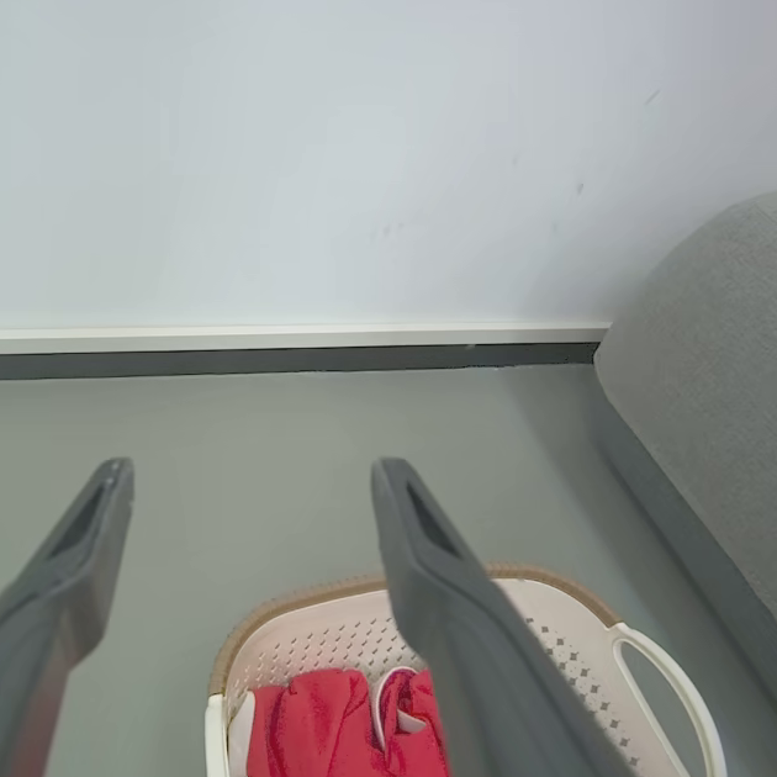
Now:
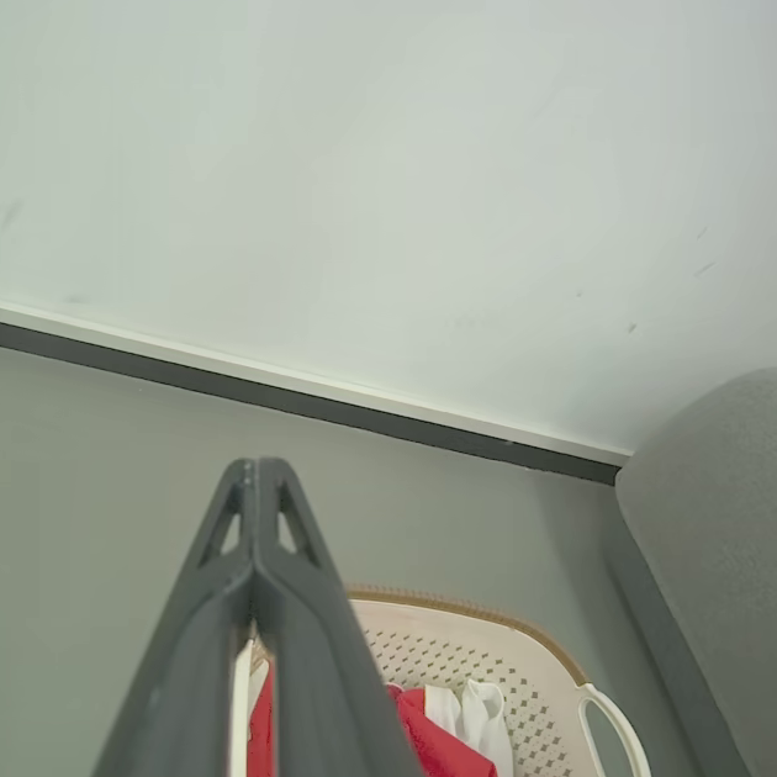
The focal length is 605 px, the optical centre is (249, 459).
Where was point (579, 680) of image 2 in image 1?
[607, 620]
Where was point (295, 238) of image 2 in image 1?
[169, 172]
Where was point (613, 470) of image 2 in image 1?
[591, 348]
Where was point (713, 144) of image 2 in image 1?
out of view
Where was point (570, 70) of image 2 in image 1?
out of view
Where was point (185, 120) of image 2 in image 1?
out of view
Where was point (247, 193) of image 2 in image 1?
[94, 130]
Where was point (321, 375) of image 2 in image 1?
[245, 323]
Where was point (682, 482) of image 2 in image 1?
[672, 353]
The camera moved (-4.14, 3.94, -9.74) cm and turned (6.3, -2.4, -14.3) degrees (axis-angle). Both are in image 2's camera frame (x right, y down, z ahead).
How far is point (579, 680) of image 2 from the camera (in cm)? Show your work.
Match in image 1: (607, 620)
Lens distortion: small
With the camera's turn undone = (607, 620) rotated by (-6.3, 2.4, 14.3) degrees = (596, 793)
Shift in y = 793 - 680 = 113 px
Pixels from centre = 793 - 459 = 334 px
Depth = (focal length * move down - pixels from centre * move ahead) / shift = (605 * 3.94 - 334 * (-9.74)) / 113 = (2383.7 - (-3253.16)) / 113 = 5636.86 / 113 = 49.9 cm
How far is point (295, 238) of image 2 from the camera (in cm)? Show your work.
Match in image 1: (169, 172)
Lens distortion: small
With the camera's turn undone = (169, 172) rotated by (-6.3, 2.4, 14.3) degrees = (259, 243)
Shift in x = 259 - 295 = -36 px
Pixels from centre = 259 - 249 = 10 px
Depth = (focal length * move right - pixels from centre * move ahead) / shift = (605 * (-4.14) - 10 * (-9.74)) / (-36) = (-2504.7 - (-97.4)) / (-36) = -2407.3 / (-36) = 66.9 cm
